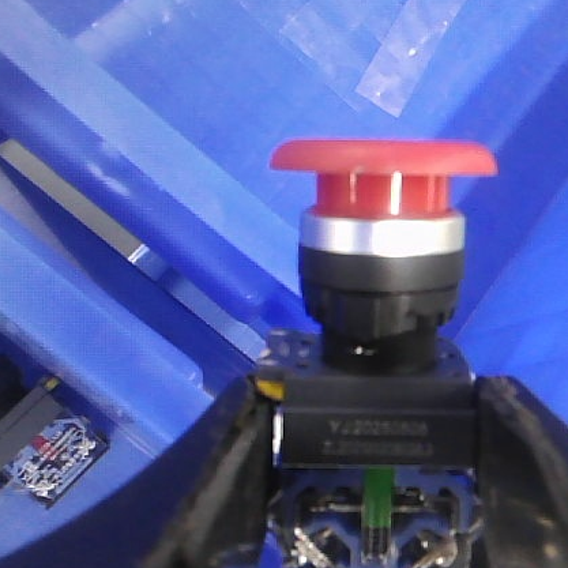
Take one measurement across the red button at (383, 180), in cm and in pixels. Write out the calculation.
Actual size ≈ 1.2 cm
Edge pixels: (383, 217), (384, 141)
Size in the image = sqrt((384 - 383)^2 + (217 - 141)^2) = 76 px
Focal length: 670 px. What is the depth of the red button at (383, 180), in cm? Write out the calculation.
Distance = focal length * actual size / size in the image = 670 * 1.2 / 76 = 10.6 cm
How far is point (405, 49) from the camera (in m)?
0.411
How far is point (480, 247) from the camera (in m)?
0.388
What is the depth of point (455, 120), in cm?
40.8
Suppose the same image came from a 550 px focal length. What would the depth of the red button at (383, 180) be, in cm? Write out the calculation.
Distance = focal length * actual size / size in the image = 550 * 1.2 / 76 = 8.7 cm
